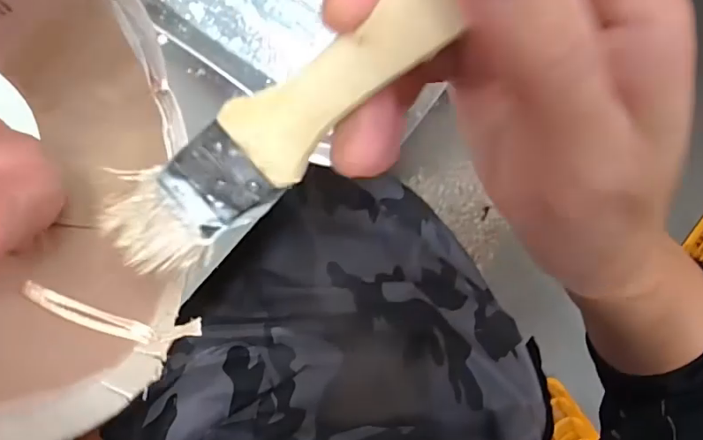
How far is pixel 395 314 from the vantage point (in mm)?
406

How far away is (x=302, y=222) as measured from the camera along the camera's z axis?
438mm

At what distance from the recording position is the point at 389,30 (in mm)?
100

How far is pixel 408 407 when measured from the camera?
0.376 metres

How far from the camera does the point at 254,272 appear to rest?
44.4 cm

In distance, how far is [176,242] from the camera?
0.130 meters

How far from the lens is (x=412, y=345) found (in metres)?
0.395

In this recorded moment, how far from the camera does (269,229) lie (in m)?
0.443
